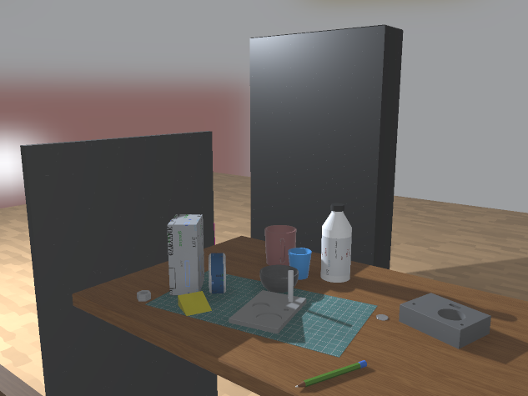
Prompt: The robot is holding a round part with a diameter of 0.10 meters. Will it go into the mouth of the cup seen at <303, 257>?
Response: no

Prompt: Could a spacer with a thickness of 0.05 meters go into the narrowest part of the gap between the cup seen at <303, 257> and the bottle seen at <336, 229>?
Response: no

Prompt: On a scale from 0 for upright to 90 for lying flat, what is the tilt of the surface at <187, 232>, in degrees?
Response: 0 degrees

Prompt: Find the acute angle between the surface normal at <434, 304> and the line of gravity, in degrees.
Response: 0 degrees

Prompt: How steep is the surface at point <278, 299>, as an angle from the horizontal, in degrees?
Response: 0 degrees

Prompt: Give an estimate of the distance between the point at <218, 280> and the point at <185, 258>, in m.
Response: 0.08 meters

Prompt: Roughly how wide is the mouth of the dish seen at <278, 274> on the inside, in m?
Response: 0.08 meters

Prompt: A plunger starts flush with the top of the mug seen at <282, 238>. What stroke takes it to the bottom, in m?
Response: 0.08 meters

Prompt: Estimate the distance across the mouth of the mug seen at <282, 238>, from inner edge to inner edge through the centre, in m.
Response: 0.07 meters

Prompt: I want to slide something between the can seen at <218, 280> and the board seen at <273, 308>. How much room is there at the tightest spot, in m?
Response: 0.06 meters

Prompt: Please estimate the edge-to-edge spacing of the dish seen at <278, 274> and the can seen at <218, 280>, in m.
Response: 0.07 meters

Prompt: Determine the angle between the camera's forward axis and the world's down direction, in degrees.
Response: 78 degrees

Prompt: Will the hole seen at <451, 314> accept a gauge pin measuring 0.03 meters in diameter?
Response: yes

